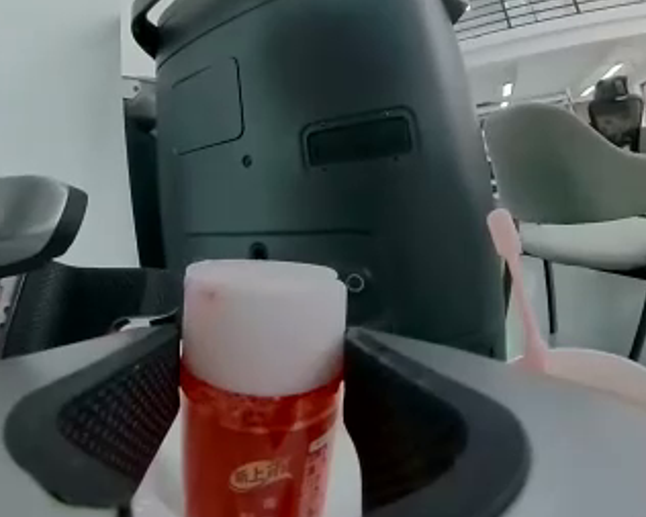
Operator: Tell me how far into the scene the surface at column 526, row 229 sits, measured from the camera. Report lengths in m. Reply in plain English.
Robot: From the lens, the surface at column 526, row 229 is about 0.842 meters away.
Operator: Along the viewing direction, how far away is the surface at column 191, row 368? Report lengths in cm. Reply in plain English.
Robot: The surface at column 191, row 368 is at a depth of 6.8 centimeters.
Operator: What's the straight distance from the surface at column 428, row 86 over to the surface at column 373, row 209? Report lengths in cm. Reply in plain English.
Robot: The segment joining the surface at column 428, row 86 and the surface at column 373, row 209 has a length of 14.9 centimeters.
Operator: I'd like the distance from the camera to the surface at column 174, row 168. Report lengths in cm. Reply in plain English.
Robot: In this image, the depth of the surface at column 174, row 168 is roughly 44.5 centimeters.
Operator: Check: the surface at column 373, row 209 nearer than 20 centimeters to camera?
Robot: No
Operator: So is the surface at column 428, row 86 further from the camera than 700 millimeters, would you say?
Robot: No
